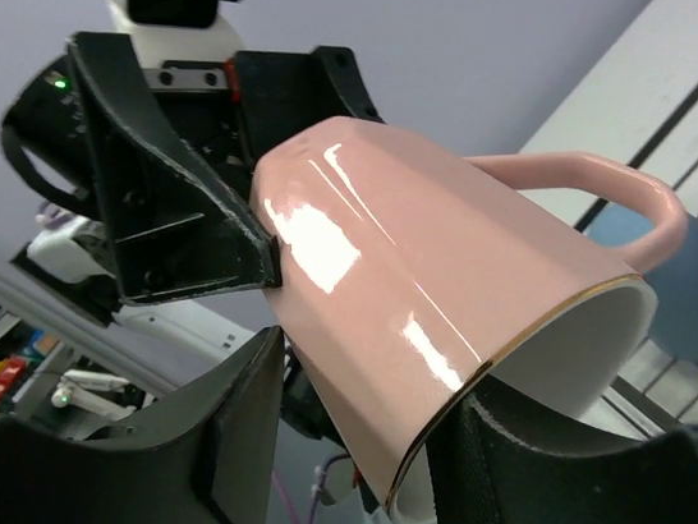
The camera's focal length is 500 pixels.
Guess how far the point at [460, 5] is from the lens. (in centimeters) 73.3 cm
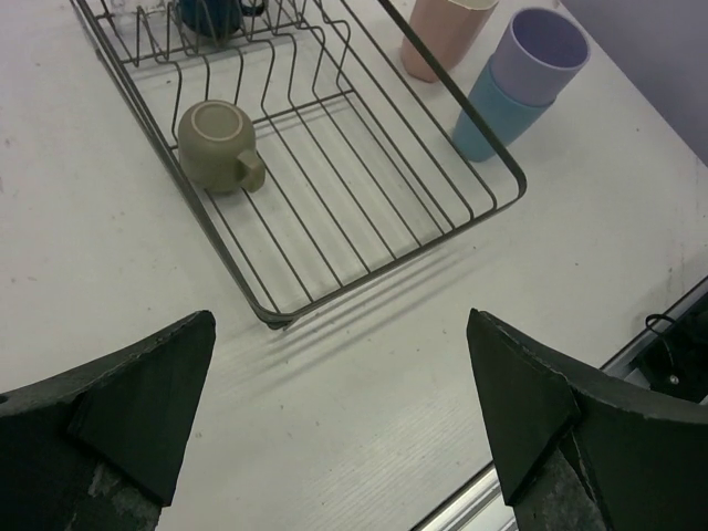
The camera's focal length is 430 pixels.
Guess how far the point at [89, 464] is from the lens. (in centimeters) 8.7 cm
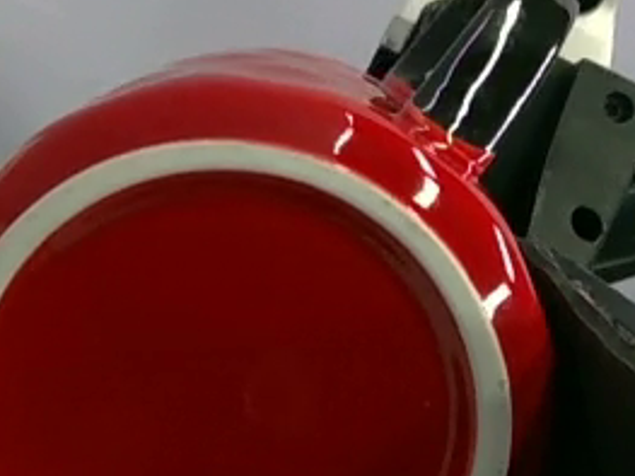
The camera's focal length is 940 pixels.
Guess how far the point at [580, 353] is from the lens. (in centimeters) 11.0 cm
